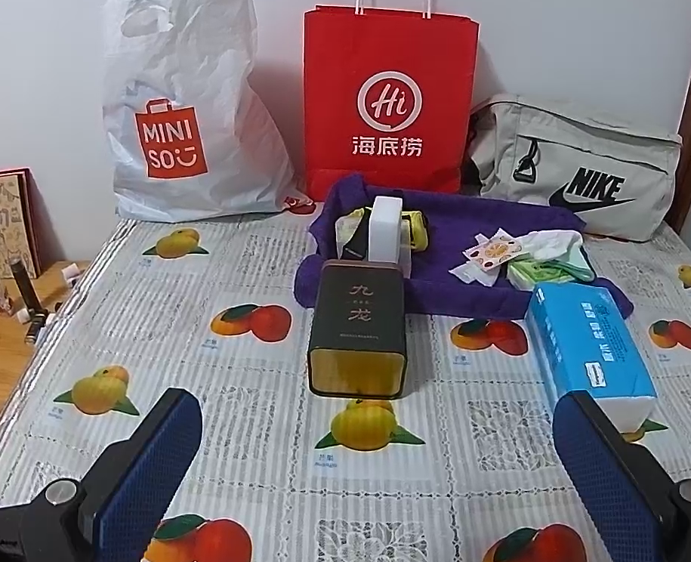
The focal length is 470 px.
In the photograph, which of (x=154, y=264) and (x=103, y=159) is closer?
(x=154, y=264)

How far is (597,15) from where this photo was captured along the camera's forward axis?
596mm

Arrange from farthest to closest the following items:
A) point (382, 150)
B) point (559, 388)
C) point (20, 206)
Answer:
1. point (20, 206)
2. point (382, 150)
3. point (559, 388)

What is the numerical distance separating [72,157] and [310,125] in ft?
1.53

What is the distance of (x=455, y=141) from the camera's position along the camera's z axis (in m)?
0.62

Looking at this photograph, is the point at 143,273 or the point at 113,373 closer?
the point at 113,373

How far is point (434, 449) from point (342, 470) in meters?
0.08

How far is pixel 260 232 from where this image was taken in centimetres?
60.4

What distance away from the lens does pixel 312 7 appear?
603 millimetres

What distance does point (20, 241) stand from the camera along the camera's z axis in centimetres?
74.5

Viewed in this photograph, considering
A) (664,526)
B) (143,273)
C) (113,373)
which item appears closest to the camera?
(664,526)

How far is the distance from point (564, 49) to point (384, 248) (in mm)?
498

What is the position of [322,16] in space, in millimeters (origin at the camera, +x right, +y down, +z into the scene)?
(-34, -328, 513)

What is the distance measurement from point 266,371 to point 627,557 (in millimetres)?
381

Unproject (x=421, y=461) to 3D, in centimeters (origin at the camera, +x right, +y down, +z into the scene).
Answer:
(5.9, 14.5, 34.8)

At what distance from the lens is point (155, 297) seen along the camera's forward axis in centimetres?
49.7

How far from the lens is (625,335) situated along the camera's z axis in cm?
38.0

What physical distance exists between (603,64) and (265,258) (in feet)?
2.12

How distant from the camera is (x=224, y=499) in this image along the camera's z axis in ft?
1.04

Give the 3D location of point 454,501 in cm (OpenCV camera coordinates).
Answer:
(8.0, 16.9, 31.8)

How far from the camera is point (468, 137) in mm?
671

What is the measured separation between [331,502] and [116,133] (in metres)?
0.51

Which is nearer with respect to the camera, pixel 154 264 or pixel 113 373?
pixel 113 373
